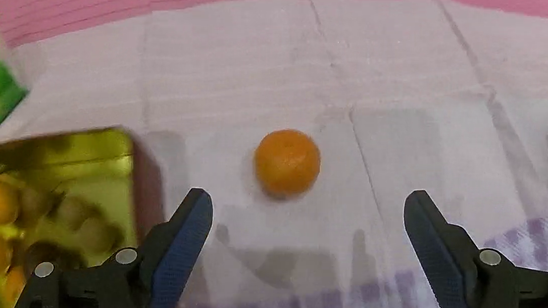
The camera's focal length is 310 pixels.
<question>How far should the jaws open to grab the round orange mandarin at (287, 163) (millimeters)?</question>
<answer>Close to 40 millimeters.</answer>
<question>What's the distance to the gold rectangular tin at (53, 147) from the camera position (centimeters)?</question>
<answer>I'd estimate 14.9 centimeters.</answer>
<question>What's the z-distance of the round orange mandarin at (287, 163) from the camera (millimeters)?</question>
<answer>Maybe 174 millimeters.</answer>
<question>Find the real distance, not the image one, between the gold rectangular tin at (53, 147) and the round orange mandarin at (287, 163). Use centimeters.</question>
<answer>Approximately 15.3 centimeters.</answer>
